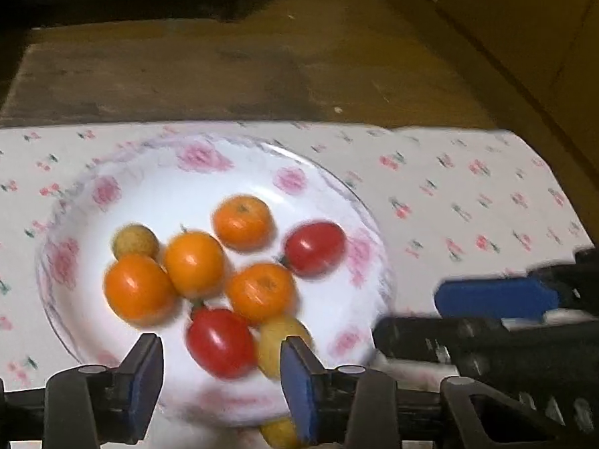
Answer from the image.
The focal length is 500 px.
Operator: How wide do my fingers need to spread to hold the red cherry tomato at column 220, row 344? (Unit: mm) No need to be exact. Spell it out.
Robot: Thirty-two millimetres.
Operator: distance the flowered white plate at column 164, row 184 and the red cherry tomato at column 220, row 344
(Unit: mm) No need to be exact. Spell it out.
Robot: One hundred twenty-four millimetres.
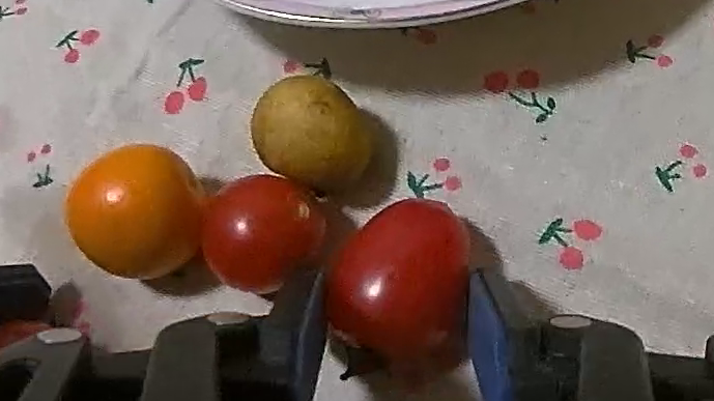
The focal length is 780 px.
Operator: How wide do my fingers need to spread to hold the pale fruit at column 313, row 135? (Unit: mm) No need to be exact. Spell it out.
Robot: Thirty millimetres.
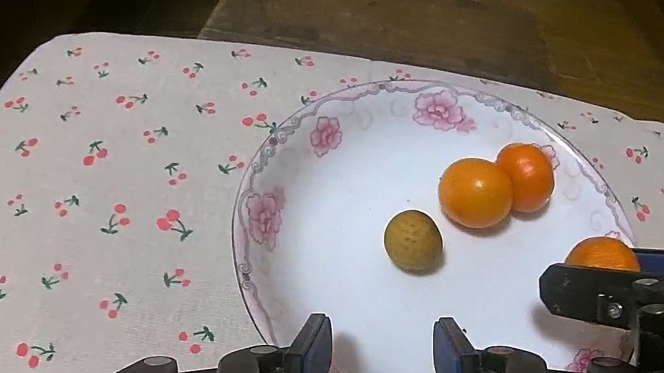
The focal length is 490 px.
Operator: How wide do my fingers need to spread to hold the small orange at column 473, row 187? (Unit: mm) No need to be exact. Spell it out.
Robot: Thirty-six millimetres.
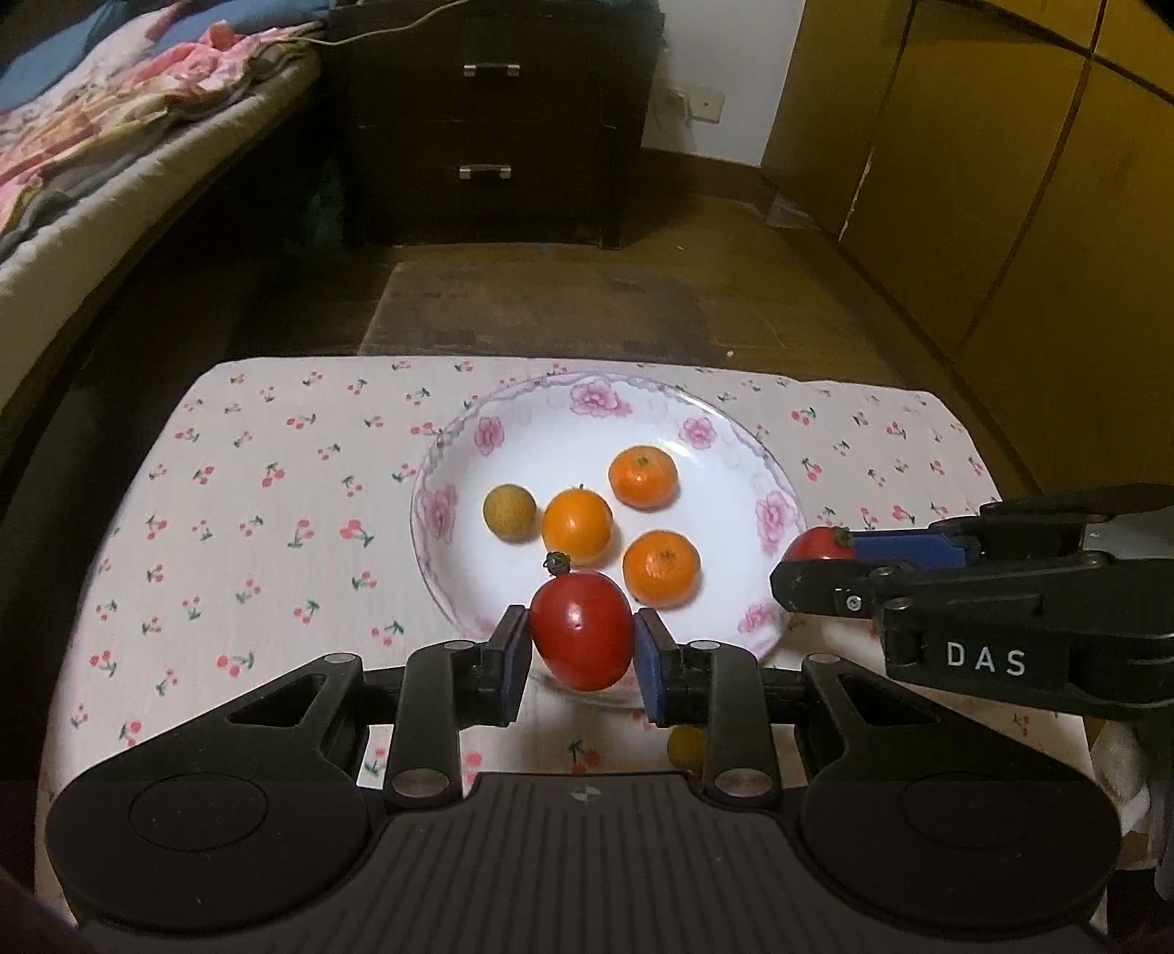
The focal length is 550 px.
Operator: How wide do my fingers need to spread to hold the yellow fruit at column 507, row 508? (Unit: mm) No need to be exact. Spell it out.
Robot: Twenty-five millimetres.
